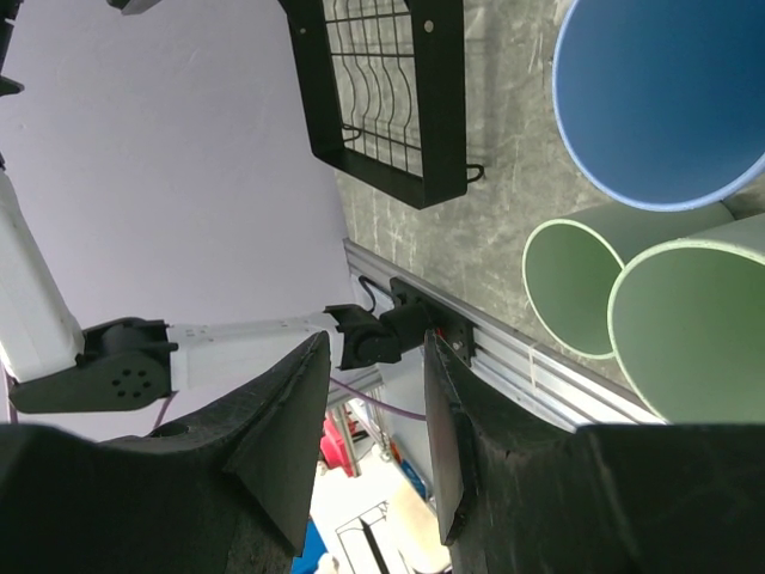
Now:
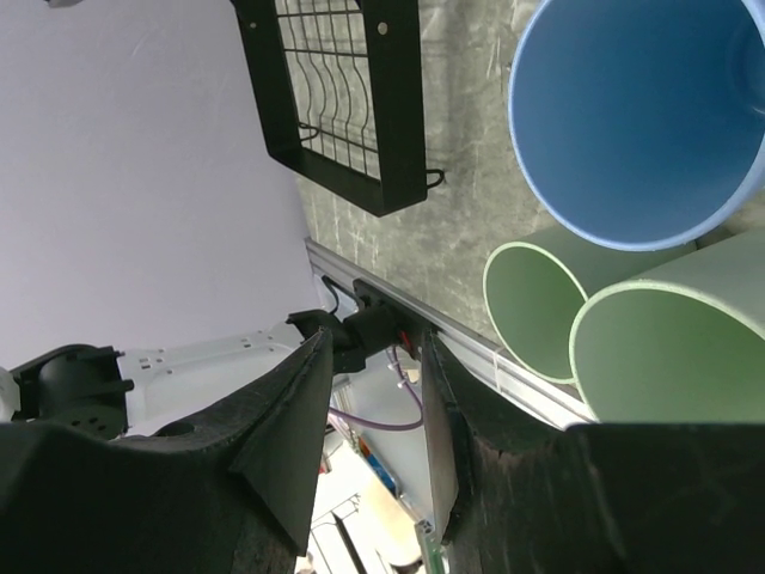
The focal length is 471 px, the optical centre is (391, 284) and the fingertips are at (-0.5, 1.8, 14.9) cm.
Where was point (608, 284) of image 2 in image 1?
[646, 248]
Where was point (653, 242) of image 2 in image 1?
[689, 198]
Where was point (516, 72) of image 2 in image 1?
[559, 54]
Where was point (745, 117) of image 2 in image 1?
out of view
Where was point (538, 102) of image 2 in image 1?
[580, 78]
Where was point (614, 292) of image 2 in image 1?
[652, 254]
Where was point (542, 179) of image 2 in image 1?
[583, 150]
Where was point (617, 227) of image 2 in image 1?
[655, 190]
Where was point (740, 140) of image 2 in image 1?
out of view
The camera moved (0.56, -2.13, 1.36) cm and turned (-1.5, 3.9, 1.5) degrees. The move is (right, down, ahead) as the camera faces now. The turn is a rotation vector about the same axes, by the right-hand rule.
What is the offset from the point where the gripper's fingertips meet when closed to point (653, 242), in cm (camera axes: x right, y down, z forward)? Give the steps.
Same point in image 1: (689, 198)
Lens distortion: small
With the camera's turn undone = (689, 198) rotated by (1.5, -3.9, -1.5) degrees = (645, 182)
Parallax in y = 182 − 242 = -60 px
Pixels from centre = 182 − 284 = -102 px
Depth = (focal length × move down − pixels from centre × move ahead) / parallax = (471 × (-2.13) − (-102) × 1.36) / (-60) = (-1003.23 − (-138.72)) / (-60) = -864.51 / (-60) = 14.4 cm
Right of the camera = (x − centre x) × depth / focal length = (653 − 391) × 14.4 / 471 = 8.0 cm
Down from the camera = (y − centre y) × depth / focal length = (242 − 284) × 14.4 / 471 = -1.3 cm
From the fingertips = (right, down, depth) − fingertips = (8.0, -1.3, 14.4) − (-0.5, 1.8, 14.9) = (8.5, -3.1, -0.5) cm
Is that point where the fingertips would close? no
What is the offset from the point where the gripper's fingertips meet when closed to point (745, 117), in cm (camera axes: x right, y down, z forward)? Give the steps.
Same point in image 1: out of view, so can't triangulate
Estimated depth ≈ 21.5 cm
Right of the camera ≈ 16.4 cm
Down from the camera ≈ -7.7 cm
From the fingertips = (right, down, depth) − fingertips = (16.4, -7.7, 21.5) − (-0.5, 1.8, 14.9) = (16.9, -9.5, 6.6) cm
Is that point where the fingertips would close? no
